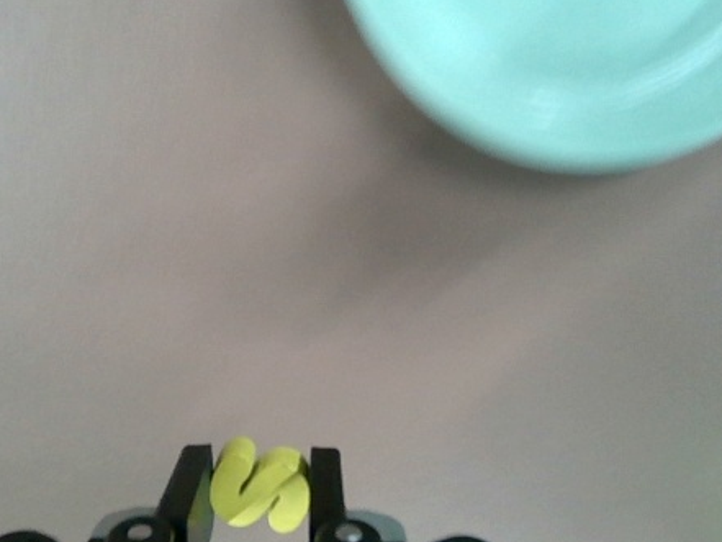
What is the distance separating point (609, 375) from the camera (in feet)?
0.971

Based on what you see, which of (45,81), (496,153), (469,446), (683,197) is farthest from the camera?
(469,446)

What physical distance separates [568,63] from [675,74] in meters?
0.040

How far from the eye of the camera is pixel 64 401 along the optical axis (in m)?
0.250

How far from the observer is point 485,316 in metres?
0.271

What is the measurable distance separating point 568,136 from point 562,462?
0.529ft

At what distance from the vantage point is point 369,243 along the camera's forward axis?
248mm

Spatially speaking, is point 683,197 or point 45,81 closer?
point 45,81

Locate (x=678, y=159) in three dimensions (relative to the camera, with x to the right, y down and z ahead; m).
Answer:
(0.125, -0.044, 0.259)

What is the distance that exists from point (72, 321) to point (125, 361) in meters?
0.026

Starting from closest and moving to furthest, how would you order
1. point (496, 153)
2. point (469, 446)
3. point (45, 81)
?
point (45, 81) < point (496, 153) < point (469, 446)

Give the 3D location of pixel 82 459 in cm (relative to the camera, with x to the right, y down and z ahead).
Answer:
(-11.9, 8.1, 26.2)

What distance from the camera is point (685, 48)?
0.235m

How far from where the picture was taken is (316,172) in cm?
23.3

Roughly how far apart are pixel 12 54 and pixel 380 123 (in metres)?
0.128

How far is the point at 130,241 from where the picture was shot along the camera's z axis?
230 mm

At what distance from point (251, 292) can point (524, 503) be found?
176 mm

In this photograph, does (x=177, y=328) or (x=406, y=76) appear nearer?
(x=406, y=76)

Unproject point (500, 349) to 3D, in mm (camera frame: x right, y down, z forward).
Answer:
(59, 34, 279)

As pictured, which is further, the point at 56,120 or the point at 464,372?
the point at 464,372

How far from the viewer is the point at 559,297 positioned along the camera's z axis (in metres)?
0.274

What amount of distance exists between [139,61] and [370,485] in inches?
8.18

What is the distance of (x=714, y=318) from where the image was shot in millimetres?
293
